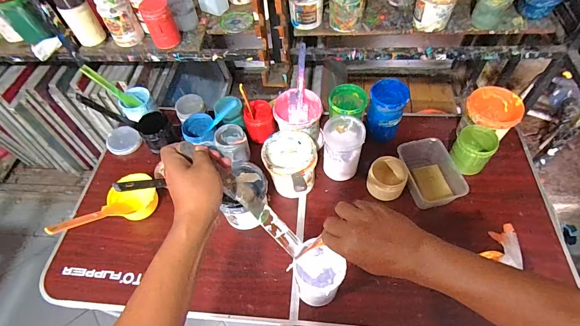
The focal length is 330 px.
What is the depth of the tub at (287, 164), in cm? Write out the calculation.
Edge pixels: (290, 130), (290, 198)
Real span ≈ 17.2 cm
Span in pixels = 198 - 130 = 68 px
Distance from the camera = focal length × real span / span in pixels = 330 × 17.2 / 68 = 83.5 cm
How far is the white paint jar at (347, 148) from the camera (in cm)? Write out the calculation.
Edge pixels: (344, 115), (344, 181)
Real span ≈ 16.6 cm
Span in pixels = 181 - 115 = 66 px
Distance from the camera = focal length × real span / span in pixels = 330 × 16.6 / 66 = 83.0 cm
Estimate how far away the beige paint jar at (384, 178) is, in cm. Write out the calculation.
Edge pixels: (387, 155), (387, 201)
Real span ≈ 11.5 cm
Span in pixels = 201 - 155 = 46 px
Distance from the camera = focal length × real span / span in pixels = 330 × 11.5 / 46 = 82.5 cm
